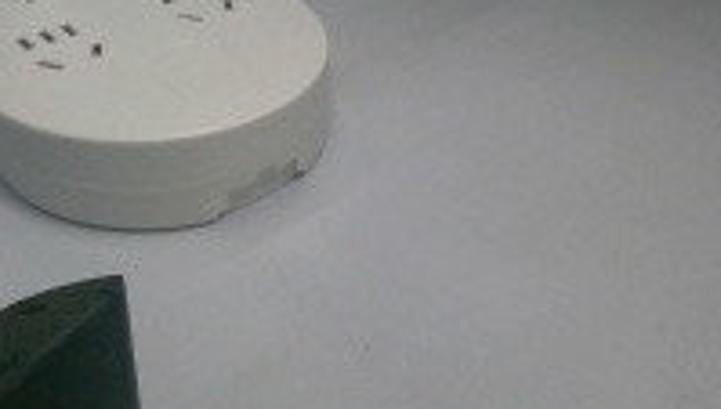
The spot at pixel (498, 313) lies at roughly 20 centimeters from the camera.
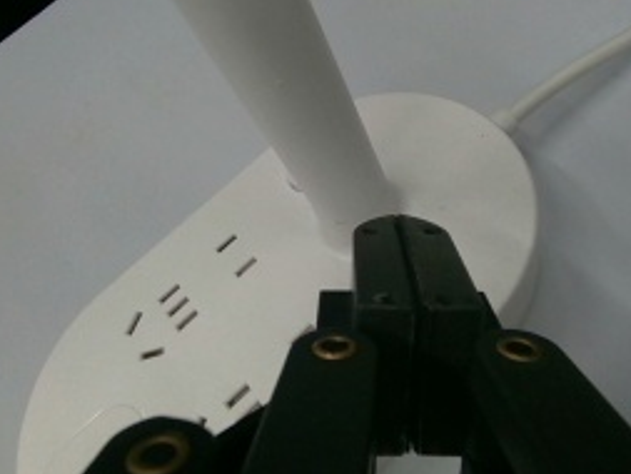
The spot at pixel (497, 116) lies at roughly 19 centimeters from the camera.
